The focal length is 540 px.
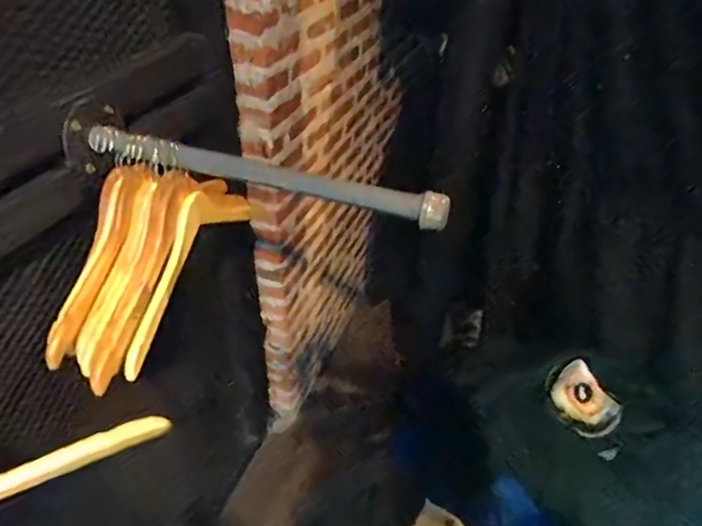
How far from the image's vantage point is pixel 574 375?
42.30 inches

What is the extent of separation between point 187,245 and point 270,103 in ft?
1.673

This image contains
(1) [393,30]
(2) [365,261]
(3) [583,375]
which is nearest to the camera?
(3) [583,375]

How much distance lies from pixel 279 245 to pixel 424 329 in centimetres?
87.5

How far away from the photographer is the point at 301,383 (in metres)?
1.738

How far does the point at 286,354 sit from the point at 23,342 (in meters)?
0.944

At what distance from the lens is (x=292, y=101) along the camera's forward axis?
47.86 inches

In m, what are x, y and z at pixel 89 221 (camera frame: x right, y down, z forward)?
(-0.389, -0.062, 0.803)

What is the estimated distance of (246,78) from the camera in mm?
1104

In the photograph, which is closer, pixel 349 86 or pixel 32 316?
pixel 32 316

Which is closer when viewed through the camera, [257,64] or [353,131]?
[257,64]

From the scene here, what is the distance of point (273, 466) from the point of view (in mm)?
1663

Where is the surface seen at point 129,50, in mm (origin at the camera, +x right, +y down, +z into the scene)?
(-338, -324, 825)

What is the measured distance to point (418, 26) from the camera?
5.721 ft

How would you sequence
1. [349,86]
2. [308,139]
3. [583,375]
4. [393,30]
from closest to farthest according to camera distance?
[583,375], [308,139], [349,86], [393,30]

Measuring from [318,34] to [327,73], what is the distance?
116 mm

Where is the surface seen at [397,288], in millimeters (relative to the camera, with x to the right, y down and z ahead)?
(174, 94, 2013)

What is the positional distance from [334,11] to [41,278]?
2.983ft

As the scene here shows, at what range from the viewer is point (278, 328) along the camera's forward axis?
1.566m

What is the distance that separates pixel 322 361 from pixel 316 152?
76.1 cm

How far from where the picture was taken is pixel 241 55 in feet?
3.528

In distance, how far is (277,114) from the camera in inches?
46.32

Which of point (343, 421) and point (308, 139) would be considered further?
point (343, 421)
